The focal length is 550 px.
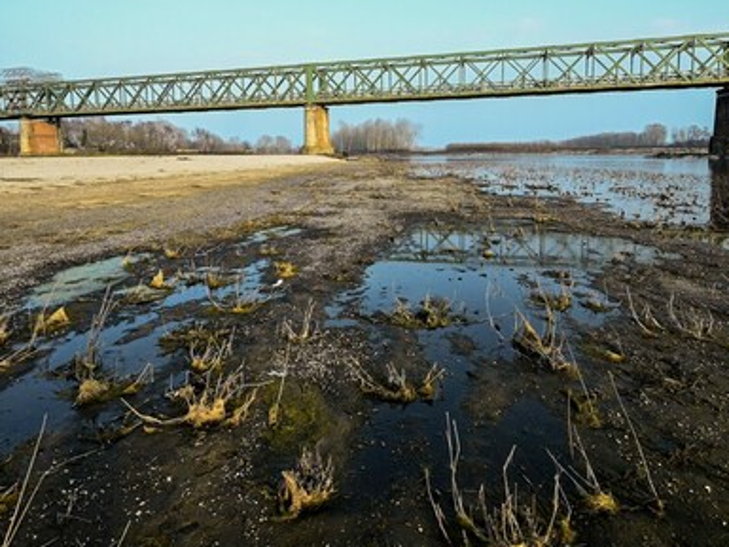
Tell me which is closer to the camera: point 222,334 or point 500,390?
point 500,390

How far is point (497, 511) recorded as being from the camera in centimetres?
330

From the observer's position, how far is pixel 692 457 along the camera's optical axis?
4.04 metres

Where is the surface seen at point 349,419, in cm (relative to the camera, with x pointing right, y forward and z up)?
(-13, 473, -125)

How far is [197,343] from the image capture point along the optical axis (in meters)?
6.30

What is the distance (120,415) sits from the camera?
4.75 m

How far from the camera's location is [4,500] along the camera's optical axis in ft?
11.4

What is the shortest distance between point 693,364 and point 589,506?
2968mm

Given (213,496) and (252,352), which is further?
(252,352)

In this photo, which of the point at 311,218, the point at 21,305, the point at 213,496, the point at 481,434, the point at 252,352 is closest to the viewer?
the point at 213,496

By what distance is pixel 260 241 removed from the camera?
43.7 ft

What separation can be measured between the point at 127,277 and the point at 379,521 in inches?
297

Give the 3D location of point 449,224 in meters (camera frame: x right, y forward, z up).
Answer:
(2.39, 15.72, 1.37)

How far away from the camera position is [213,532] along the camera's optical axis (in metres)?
3.26

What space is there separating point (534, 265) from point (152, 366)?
7260 millimetres

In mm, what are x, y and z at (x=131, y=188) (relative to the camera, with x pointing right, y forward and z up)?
(-10724, 25322, 3903)

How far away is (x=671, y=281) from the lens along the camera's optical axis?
29.9ft

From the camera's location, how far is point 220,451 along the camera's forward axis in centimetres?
418

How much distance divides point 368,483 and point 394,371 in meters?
1.62

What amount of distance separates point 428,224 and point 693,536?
12.9 meters

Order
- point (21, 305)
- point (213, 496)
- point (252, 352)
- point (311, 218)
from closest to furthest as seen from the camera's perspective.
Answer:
point (213, 496), point (252, 352), point (21, 305), point (311, 218)

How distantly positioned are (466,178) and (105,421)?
1344 inches

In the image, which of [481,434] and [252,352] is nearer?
[481,434]
